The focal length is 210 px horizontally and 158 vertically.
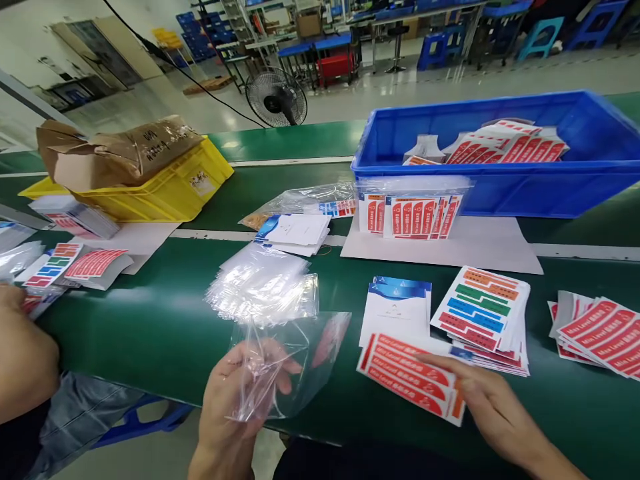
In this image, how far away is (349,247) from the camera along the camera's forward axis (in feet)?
1.536

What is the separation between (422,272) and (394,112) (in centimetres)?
56.3

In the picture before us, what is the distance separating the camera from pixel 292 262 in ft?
1.552

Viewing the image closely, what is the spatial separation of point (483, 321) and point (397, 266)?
0.182 metres

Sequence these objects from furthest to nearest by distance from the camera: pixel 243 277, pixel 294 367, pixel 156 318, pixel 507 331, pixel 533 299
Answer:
pixel 156 318
pixel 243 277
pixel 533 299
pixel 507 331
pixel 294 367

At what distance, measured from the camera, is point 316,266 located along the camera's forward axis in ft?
1.500

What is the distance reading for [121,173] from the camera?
53.8cm

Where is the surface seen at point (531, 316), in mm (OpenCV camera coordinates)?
(341, 163, 309)

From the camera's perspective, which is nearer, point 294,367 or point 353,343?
point 294,367

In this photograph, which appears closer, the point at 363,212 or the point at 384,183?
the point at 384,183

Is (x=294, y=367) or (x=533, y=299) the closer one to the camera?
(x=294, y=367)

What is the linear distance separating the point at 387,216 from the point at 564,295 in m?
0.328

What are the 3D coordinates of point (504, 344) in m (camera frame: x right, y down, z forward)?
(0.247, 0.185, 0.257)

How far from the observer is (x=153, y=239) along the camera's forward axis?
676 millimetres

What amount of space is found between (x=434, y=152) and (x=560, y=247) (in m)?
0.390

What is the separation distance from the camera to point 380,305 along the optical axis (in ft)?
1.171

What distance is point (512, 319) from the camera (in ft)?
0.892

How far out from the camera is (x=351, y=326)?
0.349 m

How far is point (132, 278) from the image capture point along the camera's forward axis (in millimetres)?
589

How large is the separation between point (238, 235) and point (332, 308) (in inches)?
14.71

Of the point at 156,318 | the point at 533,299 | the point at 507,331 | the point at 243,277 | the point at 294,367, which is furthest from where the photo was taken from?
the point at 156,318

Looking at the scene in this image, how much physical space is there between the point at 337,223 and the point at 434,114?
44.3cm

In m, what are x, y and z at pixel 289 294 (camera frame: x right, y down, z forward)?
(-0.060, 0.146, 0.422)
